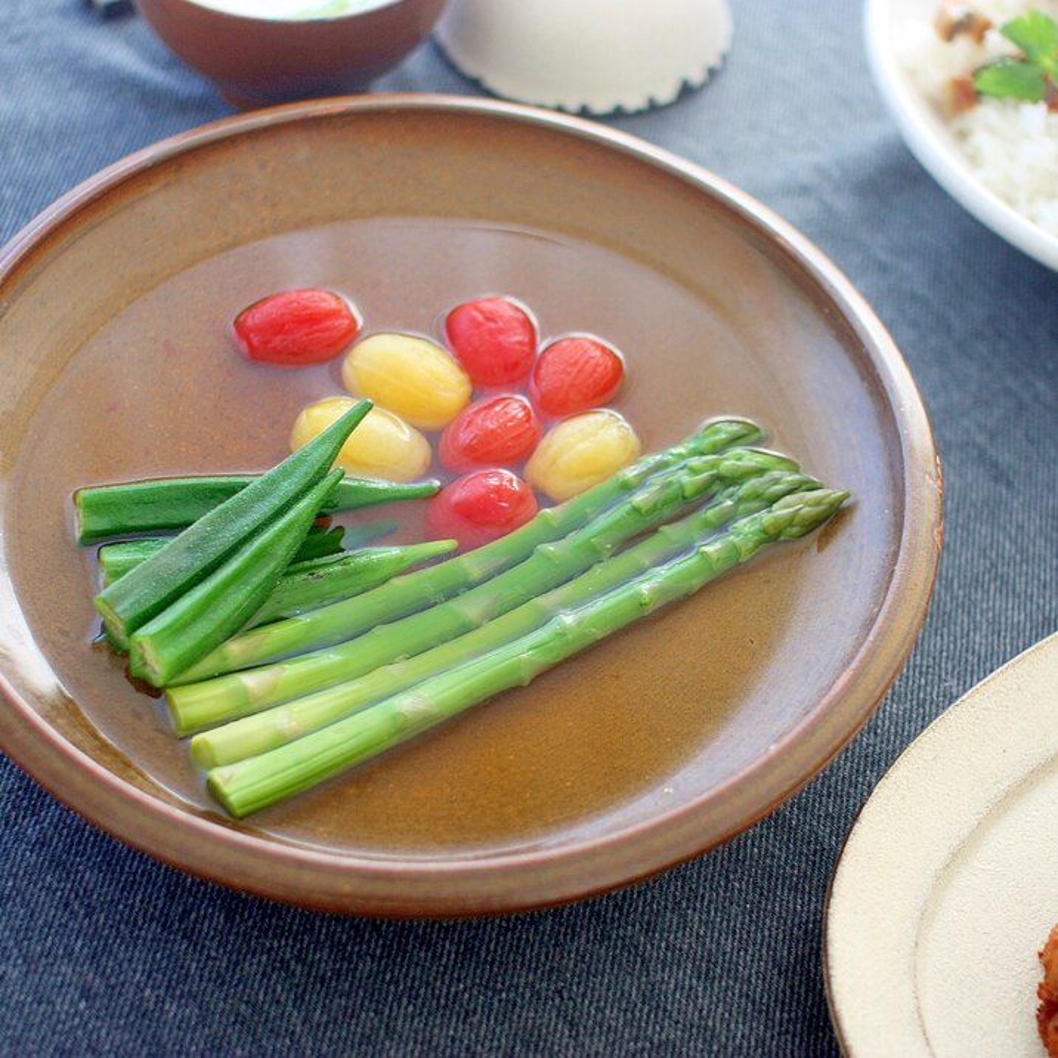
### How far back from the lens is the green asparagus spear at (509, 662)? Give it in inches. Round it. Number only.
16

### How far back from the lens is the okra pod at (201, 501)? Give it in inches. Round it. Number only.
17

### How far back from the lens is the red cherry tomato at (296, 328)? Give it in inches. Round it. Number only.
18

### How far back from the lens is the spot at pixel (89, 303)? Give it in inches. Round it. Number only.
18

